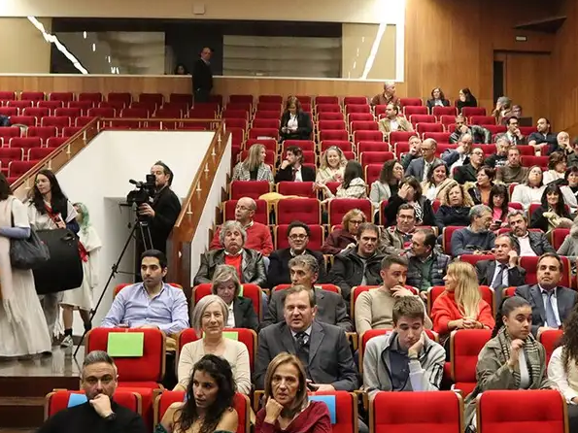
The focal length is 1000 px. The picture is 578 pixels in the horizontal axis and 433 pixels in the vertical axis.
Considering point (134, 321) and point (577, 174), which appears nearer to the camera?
point (134, 321)

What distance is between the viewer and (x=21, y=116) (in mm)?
12315

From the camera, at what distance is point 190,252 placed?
6150 millimetres

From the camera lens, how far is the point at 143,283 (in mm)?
5091

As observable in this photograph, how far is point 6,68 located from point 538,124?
7.35 m

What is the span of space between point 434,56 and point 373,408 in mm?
10652

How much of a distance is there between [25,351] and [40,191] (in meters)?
1.02

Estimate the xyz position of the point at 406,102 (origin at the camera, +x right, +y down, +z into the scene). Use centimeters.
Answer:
(153, -148, 1292)

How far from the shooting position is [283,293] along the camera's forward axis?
5.08 meters

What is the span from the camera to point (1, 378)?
478 cm

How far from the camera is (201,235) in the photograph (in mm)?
6933

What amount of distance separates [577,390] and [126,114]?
9.01 metres

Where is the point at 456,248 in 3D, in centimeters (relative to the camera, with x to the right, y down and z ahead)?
(107, 20, 630)

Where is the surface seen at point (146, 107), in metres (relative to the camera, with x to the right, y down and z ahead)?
(-1.79, -1.37, 12.76)

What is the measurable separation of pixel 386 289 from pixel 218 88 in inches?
368

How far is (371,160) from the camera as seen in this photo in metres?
9.81

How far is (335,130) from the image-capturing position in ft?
37.1

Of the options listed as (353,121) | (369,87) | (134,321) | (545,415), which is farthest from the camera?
(369,87)

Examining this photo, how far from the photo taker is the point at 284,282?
5831mm

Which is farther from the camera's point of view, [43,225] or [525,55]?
[525,55]

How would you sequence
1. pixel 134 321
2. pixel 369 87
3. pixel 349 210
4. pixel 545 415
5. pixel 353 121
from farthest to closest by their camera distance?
pixel 369 87 > pixel 353 121 > pixel 349 210 > pixel 134 321 > pixel 545 415

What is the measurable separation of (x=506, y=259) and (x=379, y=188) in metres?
2.22
